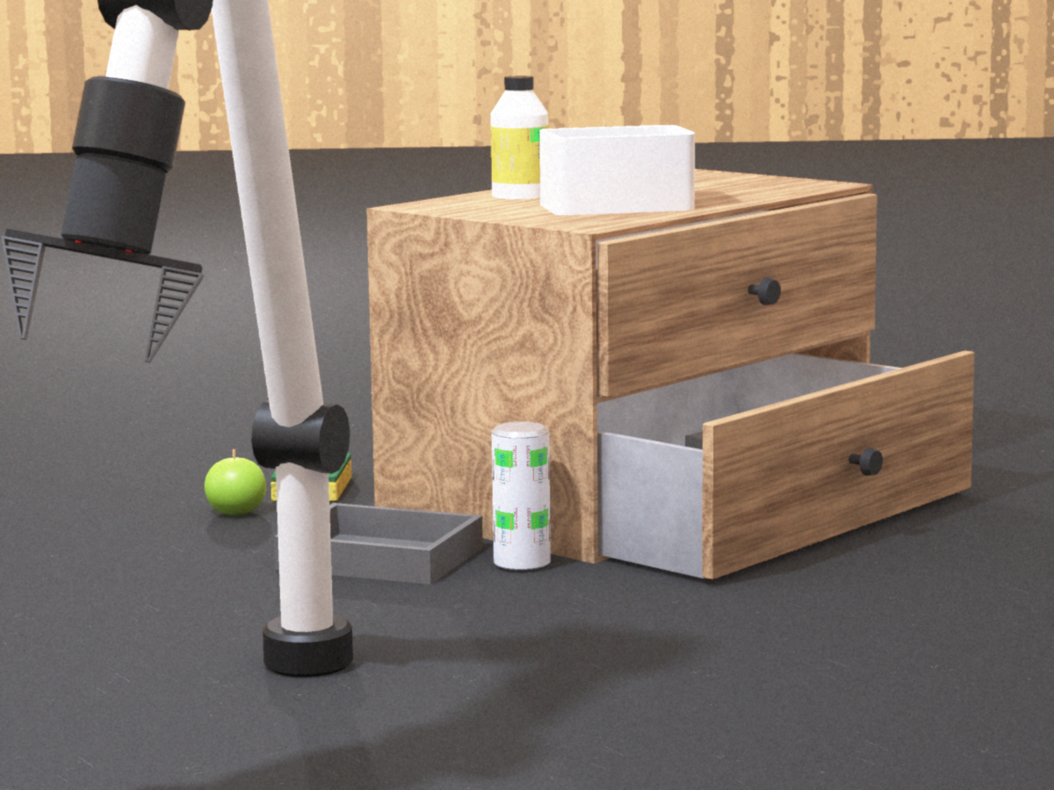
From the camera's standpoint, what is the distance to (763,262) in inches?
94.74

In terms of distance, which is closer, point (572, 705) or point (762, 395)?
point (572, 705)

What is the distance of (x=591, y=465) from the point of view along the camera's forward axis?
2269mm

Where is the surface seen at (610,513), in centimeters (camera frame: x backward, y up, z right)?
(-227.8, -11.1, 7.8)

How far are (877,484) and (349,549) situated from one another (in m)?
0.530

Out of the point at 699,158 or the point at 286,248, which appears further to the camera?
the point at 699,158

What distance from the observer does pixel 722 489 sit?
7.210 ft

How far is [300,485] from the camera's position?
76.79 inches

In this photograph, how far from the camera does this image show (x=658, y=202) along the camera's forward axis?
2369 millimetres

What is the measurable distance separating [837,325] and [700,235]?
0.260m

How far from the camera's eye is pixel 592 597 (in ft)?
7.155

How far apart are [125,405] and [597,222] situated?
922 mm

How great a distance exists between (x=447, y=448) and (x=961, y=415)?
0.532 m

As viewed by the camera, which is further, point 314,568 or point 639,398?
point 639,398

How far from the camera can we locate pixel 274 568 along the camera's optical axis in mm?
2286

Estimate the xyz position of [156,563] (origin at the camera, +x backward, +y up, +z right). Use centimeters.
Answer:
(-230.6, -16.0, -35.1)

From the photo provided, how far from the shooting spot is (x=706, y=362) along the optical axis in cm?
235.8
